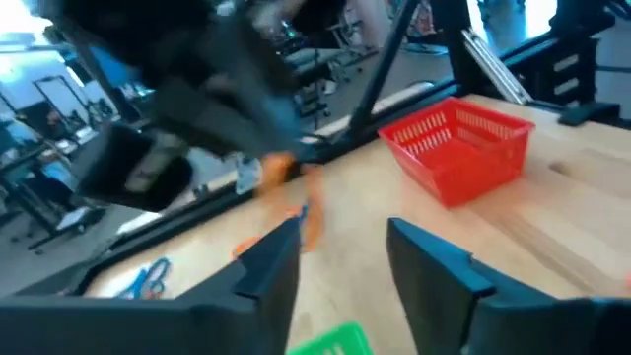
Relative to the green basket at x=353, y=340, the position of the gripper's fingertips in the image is higher.
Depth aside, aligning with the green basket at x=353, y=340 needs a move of 1.2 centimetres right and 10.5 centimetres down.
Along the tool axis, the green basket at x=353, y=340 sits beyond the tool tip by 5.4 centimetres.
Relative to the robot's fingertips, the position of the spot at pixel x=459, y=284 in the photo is lower.
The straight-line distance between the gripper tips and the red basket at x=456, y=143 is 37.3 centimetres.
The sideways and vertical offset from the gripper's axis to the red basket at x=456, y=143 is 17.6 centimetres right and 4.4 centimetres down.
